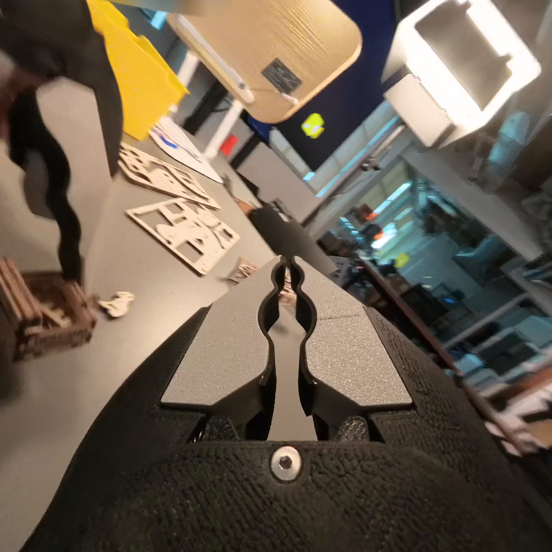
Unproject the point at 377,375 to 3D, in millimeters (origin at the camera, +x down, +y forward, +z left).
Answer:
(27, 70, -28)

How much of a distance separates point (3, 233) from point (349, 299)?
7.58 inches

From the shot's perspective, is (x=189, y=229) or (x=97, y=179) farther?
(x=189, y=229)

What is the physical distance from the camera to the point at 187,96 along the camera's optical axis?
7.890 ft

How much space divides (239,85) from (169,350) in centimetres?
51.2

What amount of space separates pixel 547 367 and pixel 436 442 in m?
5.337

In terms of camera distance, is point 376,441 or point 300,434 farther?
point 300,434

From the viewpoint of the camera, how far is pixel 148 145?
42.4 cm

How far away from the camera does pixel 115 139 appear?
143 mm

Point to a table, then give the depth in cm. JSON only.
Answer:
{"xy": [152, 266], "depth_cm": 22.8}

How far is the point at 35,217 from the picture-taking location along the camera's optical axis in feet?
0.584

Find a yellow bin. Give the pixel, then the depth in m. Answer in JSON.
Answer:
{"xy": [138, 71], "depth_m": 0.339}

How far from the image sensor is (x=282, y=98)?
0.460m

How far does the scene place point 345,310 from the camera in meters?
0.093

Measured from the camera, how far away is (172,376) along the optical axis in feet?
0.236

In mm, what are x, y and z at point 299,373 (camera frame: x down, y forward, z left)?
(29, 77, -7)

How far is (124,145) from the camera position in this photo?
35.0 cm

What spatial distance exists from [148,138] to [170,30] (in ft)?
8.816

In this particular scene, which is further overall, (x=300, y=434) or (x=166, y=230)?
(x=166, y=230)
